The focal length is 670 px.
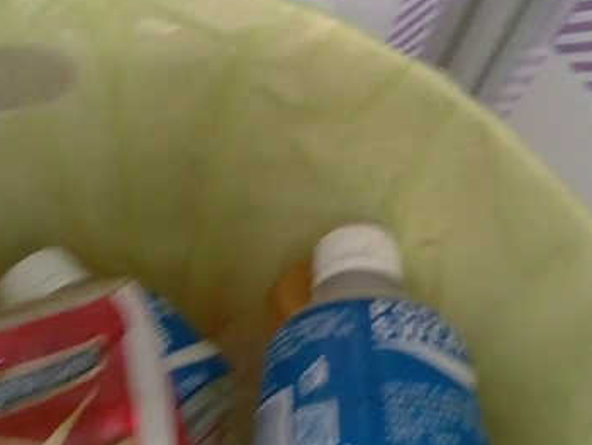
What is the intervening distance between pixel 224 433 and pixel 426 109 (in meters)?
0.122

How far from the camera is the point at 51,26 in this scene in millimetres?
190

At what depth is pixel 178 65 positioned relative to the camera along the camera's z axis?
207 mm

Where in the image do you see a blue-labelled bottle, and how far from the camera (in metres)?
(370,398), 0.173 metres

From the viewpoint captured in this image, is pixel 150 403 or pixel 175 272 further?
pixel 175 272

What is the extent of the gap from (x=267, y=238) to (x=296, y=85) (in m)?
0.071

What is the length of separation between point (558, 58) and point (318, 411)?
22.1 centimetres

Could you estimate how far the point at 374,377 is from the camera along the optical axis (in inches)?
6.98

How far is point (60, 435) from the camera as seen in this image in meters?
0.148

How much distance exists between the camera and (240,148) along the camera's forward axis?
9.08 inches

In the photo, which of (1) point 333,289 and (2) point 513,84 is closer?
(1) point 333,289

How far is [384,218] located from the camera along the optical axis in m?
0.232

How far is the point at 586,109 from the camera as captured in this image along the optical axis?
0.305m

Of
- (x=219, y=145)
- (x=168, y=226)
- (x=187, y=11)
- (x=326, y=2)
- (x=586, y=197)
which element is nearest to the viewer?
(x=187, y=11)

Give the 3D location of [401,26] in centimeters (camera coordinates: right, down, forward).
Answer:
(5.2, -9.7, 32.9)

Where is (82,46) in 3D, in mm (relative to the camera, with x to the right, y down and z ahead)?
(-64, -52, 198)

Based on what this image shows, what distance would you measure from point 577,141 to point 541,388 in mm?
163

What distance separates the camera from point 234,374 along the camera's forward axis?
0.806 feet

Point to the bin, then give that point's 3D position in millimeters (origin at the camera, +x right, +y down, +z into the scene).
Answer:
(558, 306), at (73, 23, 185)
